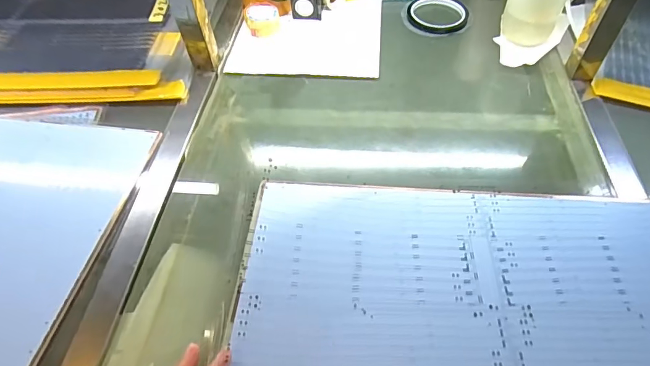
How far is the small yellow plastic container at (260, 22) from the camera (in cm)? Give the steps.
Endpoints: (244, 20), (280, 20)
Real size ≈ 5.2 cm
Size in pixels = 280 - 244 = 36 px
Focal length ≈ 410 px
Distance from the camera = focal length × real size / size in pixels = 410 × 5.2 / 36 = 59.2 cm
